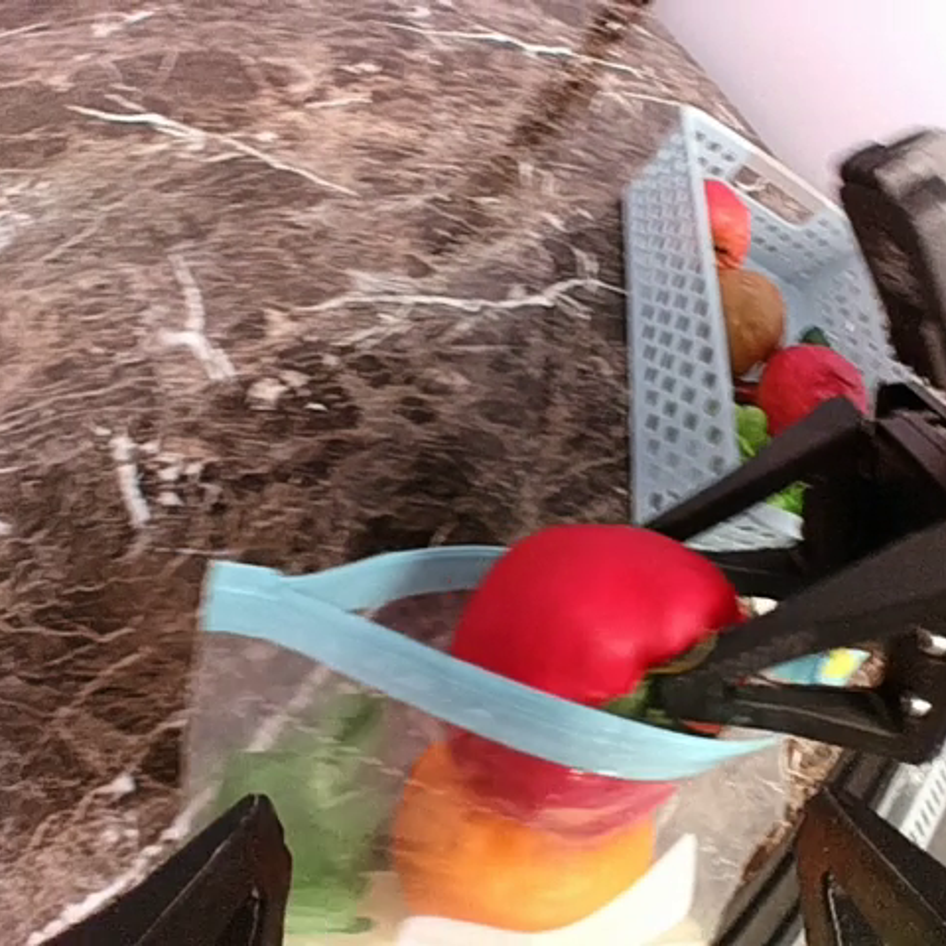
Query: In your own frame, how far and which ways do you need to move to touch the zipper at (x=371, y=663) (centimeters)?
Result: 3.4 centimetres to the left, 0.1 centimetres up and 4.0 centimetres forward to reach the zipper at (x=371, y=663).
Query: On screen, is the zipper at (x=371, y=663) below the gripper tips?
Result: No.
